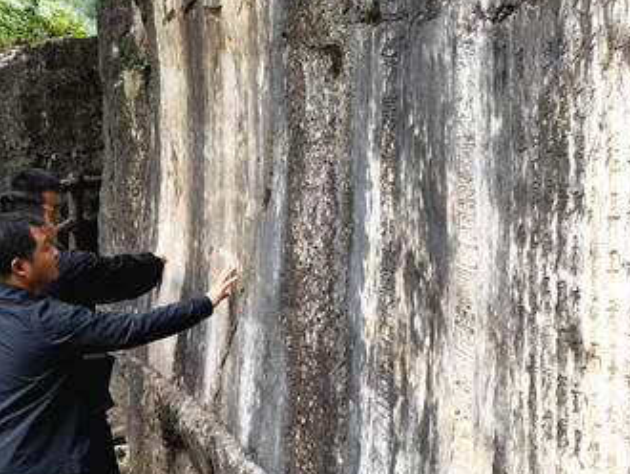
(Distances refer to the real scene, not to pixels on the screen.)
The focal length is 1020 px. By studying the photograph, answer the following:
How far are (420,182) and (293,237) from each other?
968mm

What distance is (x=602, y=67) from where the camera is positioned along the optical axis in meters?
1.34

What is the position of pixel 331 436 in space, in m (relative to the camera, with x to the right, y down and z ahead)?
(0.05, 0.55, 2.79)

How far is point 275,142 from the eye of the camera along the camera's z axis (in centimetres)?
323

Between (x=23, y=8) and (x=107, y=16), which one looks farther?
(x=23, y=8)

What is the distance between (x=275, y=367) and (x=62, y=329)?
698 mm

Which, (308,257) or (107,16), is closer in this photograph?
(308,257)

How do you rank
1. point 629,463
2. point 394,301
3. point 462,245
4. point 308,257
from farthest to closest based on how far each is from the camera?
point 308,257, point 394,301, point 462,245, point 629,463

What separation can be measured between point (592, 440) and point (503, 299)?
0.39m

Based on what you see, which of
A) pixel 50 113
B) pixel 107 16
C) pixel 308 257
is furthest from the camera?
pixel 50 113

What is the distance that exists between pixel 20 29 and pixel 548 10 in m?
6.42

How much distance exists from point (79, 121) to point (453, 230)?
5.22 meters

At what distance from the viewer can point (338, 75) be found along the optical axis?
2752 mm

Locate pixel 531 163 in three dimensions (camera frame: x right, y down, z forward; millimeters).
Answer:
(342, -117, 1589)

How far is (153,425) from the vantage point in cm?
468

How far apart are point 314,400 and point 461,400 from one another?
1.01 metres

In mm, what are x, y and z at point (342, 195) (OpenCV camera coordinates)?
(78, -108, 2748)

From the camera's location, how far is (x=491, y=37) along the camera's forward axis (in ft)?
5.72

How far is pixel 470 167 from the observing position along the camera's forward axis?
6.11 ft

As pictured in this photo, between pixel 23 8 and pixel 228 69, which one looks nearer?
pixel 228 69

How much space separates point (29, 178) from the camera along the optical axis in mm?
4259

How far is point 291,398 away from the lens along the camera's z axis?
307cm

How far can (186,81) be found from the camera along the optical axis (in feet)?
14.3
